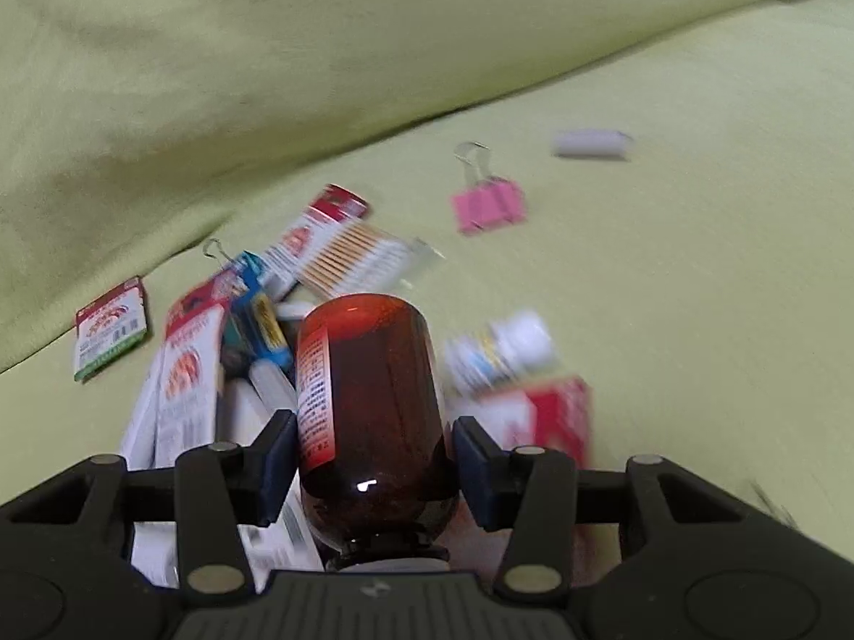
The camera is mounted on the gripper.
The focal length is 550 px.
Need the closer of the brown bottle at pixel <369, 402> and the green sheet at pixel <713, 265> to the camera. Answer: The brown bottle.
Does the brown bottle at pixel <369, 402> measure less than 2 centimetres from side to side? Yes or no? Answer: No.
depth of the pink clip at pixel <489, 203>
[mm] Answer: Roughly 314 millimetres.
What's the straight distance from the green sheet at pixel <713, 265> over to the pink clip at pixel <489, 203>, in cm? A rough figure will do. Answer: Roughly 14 centimetres.
